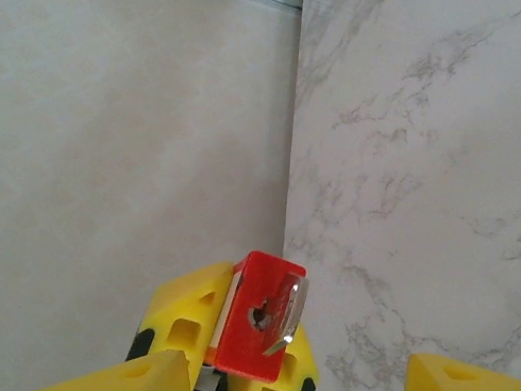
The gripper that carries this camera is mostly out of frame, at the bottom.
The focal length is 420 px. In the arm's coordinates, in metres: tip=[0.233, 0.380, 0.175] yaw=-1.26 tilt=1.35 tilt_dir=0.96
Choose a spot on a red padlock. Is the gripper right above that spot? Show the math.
Red padlock: pixel (257, 326)
Where the gripper would land: right of the picture
Gap right in the picture ≈ -0.038 m
Gap up in the picture ≈ 0.018 m
Picture right, in the arm's axes = (cos(yaw), sin(yaw)) = (cos(-1.26), sin(-1.26)) = (0.306, -0.952)
Picture up, in the arm's axes = (-sin(yaw), cos(yaw)) = (0.952, 0.306)
Move = gap right × picture right + gap up × picture up = -0.038 × (0.306, -0.952) + 0.018 × (0.952, 0.306) = (0.006, 0.042) m
Target = tip + move = (0.233, 0.380) + (0.006, 0.042) = (0.239, 0.422) m
Distance to move = √(0.006² + 0.042²) = 0.042 m
Lined up (within 0.02 m)? 0.042 ≥ 0.02, so no
